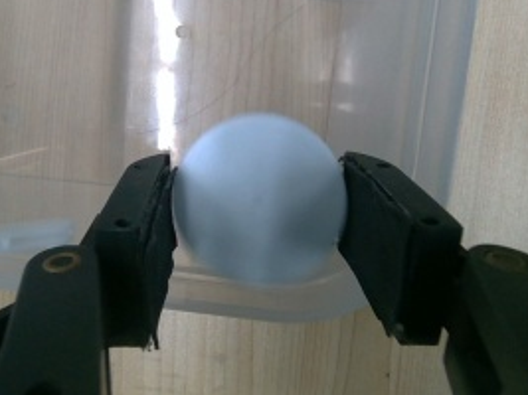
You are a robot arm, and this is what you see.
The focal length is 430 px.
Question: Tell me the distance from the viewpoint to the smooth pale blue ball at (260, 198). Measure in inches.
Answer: It's roughly 3.6 inches from the lens.

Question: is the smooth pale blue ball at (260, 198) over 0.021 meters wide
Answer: yes

